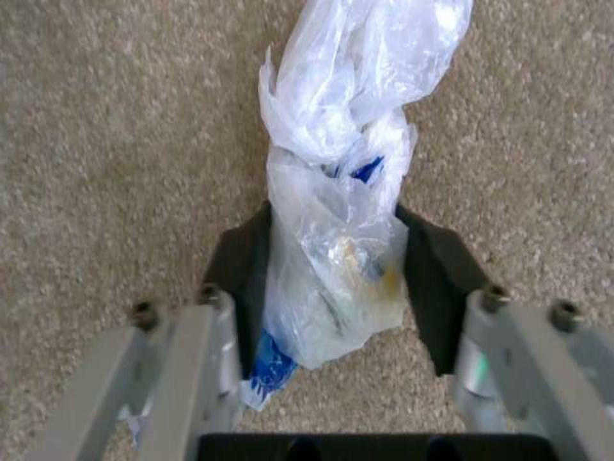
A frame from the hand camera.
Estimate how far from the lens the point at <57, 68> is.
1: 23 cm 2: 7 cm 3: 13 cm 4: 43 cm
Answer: 3
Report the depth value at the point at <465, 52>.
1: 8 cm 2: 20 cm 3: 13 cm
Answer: 3
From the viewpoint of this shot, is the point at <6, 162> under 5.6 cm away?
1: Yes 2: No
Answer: 2
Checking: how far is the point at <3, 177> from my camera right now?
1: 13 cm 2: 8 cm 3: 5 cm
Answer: 1
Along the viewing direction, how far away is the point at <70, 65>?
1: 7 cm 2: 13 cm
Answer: 2
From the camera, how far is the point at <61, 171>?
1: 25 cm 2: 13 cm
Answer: 2
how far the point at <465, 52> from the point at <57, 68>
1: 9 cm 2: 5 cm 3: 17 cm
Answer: 3
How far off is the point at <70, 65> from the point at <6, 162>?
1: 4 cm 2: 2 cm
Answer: 1
